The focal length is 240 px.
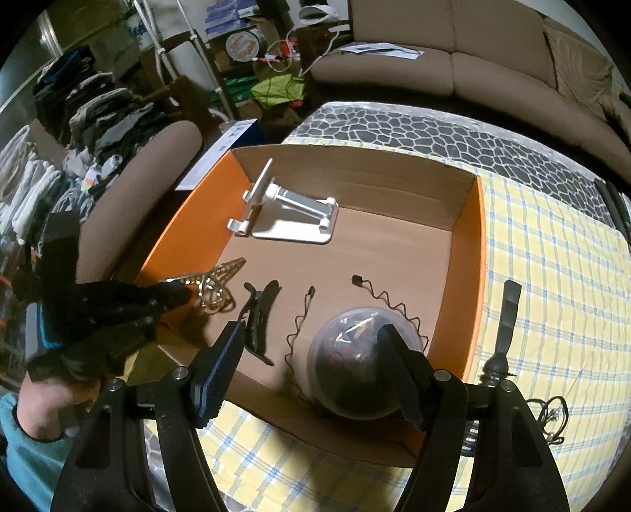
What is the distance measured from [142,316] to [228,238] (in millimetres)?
182

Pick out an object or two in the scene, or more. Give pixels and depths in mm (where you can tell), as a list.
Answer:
- clear-domed container (350,366)
- sofa (454,59)
- gold hair clip (220,276): 285 mm
- tangled cable (552,418)
- white phone stand (292,225): 304 mm
- checked cloth (552,276)

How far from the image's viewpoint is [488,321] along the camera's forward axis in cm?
19.8

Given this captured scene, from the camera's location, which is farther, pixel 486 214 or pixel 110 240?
pixel 110 240

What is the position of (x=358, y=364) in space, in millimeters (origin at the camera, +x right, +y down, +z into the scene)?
(34, 72, 156)

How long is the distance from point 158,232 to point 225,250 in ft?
1.79

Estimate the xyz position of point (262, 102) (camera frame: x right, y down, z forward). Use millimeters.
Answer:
(-261, -869, 1104)

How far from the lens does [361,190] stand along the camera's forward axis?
0.27 meters

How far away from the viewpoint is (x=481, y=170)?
29.8 centimetres

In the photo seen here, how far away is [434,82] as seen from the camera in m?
0.64

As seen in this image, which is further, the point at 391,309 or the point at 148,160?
the point at 148,160

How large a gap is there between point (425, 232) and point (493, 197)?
143mm

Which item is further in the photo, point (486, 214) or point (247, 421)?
point (486, 214)

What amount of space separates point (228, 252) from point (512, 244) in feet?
1.25

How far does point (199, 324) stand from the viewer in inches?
10.74

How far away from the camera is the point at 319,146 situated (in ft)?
0.81

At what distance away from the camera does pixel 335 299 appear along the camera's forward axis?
0.824 feet

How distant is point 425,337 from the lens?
0.682 ft
